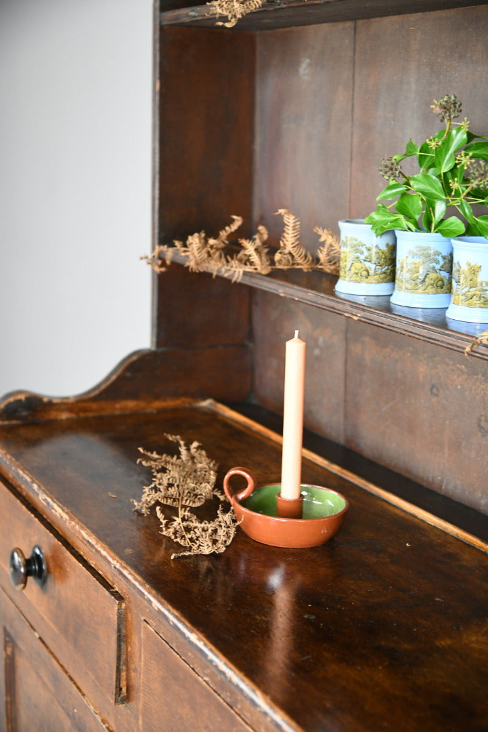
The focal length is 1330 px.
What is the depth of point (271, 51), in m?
2.021
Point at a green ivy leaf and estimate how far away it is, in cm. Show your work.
Pixel: (449, 148)
Endpoints: (438, 170), (461, 127)
Size in the image = √((461 − 438)² + (170 − 127)²) = 49 px
Real size ≈ 5.5 cm
Depth = focal length × real size ÷ size in the image = 1330 × 5.5 ÷ 49 = 149.3 cm
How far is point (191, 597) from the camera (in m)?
1.462
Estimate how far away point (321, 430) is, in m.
2.037
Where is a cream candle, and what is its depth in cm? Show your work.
Pixel: (293, 418)
Endpoints: (290, 499), (296, 330)
Size in the image = √((296 − 290)² + (499 − 330)²) = 169 px
Real size ≈ 20.2 cm
Depth = focal length × real size ÷ size in the image = 1330 × 20.2 ÷ 169 = 159.0 cm
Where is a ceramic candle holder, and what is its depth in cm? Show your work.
Pixel: (281, 527)
Endpoints: (229, 501), (340, 524)
Size in the image = √((340 − 229)² + (524 − 501)²) = 113 px
Real size ≈ 13.6 cm
Depth = focal length × real size ÷ size in the image = 1330 × 13.6 ÷ 113 = 160.1 cm
